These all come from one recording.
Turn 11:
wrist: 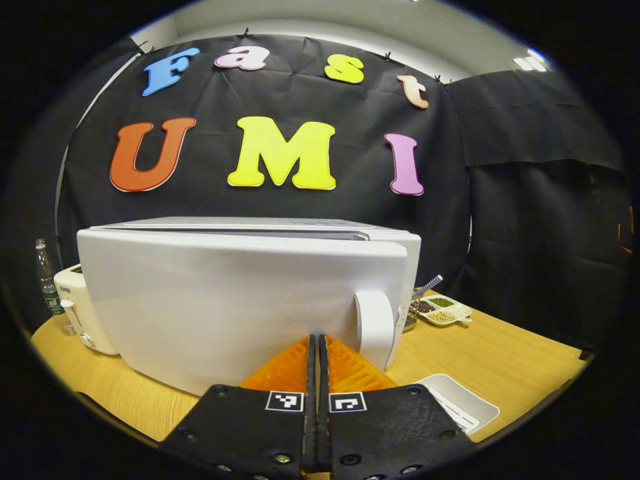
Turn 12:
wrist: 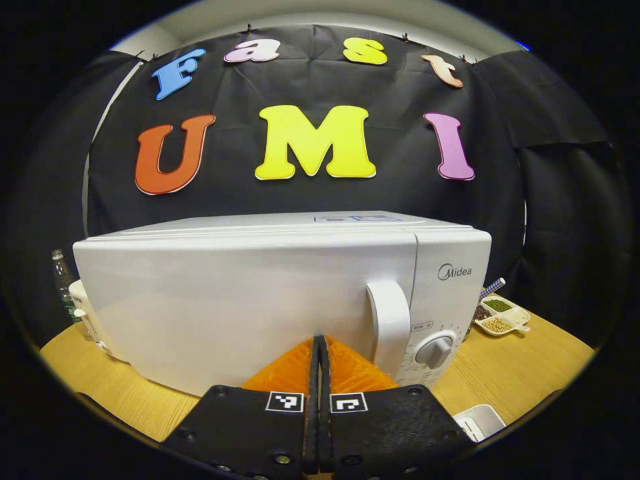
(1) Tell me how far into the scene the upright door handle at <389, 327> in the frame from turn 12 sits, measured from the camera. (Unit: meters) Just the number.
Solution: 0.104
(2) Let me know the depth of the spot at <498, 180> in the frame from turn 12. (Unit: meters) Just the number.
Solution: 0.559
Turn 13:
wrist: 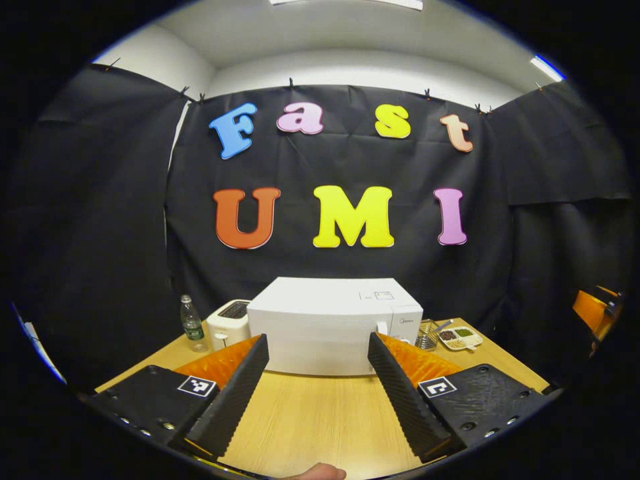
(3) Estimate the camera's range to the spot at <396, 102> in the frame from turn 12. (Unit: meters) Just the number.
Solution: 0.559
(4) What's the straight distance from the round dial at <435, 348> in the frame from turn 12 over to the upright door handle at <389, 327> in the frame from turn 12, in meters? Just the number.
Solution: 0.074
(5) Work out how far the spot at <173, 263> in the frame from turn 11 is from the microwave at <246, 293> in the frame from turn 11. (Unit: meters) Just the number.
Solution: 0.059
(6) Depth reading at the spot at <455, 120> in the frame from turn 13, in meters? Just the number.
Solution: 0.814
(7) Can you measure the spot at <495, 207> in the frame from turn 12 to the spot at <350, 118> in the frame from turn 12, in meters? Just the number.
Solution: 0.621
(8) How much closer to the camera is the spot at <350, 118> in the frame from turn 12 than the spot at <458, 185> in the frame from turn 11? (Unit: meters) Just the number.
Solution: 0.211
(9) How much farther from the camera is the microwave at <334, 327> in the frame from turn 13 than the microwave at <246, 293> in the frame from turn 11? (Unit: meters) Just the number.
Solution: 0.283
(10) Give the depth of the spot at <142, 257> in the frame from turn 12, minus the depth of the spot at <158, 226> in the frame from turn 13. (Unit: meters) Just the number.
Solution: -0.670
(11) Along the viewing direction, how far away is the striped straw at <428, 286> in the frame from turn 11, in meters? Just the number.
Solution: 0.365
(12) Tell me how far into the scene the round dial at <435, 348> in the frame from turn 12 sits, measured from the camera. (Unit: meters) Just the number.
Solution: 0.131
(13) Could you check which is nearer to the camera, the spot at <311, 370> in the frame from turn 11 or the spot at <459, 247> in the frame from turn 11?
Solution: spot at <311, 370> in the frame from turn 11
